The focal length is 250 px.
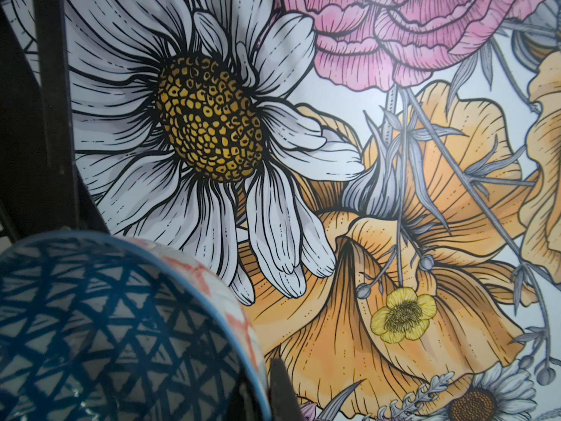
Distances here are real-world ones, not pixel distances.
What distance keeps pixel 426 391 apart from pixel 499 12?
1.097ft

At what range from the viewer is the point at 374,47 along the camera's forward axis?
21.8 centimetres

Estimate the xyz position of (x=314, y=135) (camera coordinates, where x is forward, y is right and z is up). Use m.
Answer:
(0.223, 0.028, 0.059)

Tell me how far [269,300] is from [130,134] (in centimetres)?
18.9

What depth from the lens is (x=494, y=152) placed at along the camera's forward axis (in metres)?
0.239

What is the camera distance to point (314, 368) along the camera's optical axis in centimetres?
26.0

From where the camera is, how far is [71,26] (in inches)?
7.72

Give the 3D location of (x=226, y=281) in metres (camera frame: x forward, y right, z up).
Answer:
(0.237, -0.053, -0.065)

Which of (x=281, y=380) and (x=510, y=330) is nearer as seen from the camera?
(x=281, y=380)

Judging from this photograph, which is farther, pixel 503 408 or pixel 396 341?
pixel 503 408

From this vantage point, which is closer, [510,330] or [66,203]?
[66,203]

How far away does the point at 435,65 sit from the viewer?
224mm

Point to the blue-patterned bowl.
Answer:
[96,333]

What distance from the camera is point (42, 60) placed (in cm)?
10.1

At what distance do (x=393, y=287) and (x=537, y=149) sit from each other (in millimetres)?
167

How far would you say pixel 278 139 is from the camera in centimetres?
22.1

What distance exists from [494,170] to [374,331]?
6.99 inches

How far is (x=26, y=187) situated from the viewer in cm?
11.4
